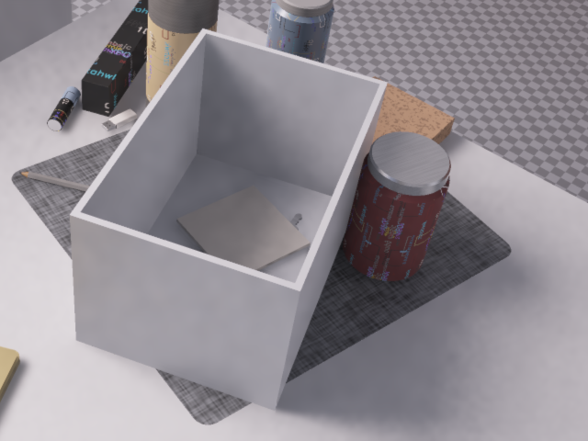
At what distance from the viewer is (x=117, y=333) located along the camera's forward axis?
0.859 m

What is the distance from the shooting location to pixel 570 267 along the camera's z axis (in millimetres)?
1046

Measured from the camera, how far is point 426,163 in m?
0.920

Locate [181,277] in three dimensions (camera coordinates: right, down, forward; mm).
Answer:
(-93, 47, 777)

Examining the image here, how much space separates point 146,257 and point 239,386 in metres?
0.162

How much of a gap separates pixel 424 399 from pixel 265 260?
21.4cm

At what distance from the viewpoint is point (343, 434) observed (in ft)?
2.813

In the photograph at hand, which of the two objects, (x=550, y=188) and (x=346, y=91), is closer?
(x=346, y=91)

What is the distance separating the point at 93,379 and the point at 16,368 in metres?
0.070

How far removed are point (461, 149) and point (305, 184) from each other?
22.0 centimetres

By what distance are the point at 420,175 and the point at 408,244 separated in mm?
81

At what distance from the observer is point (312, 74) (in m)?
0.968

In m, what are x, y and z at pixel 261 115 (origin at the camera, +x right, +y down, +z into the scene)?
(-0.035, -0.114, 1.023)

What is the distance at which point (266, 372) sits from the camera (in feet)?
2.719

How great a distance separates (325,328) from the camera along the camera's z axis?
0.940m

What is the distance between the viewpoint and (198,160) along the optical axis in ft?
3.555

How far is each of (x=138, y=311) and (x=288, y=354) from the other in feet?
0.451

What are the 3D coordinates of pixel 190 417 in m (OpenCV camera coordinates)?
(-0.093, 0.178, 0.847)

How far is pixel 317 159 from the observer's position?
1041 millimetres
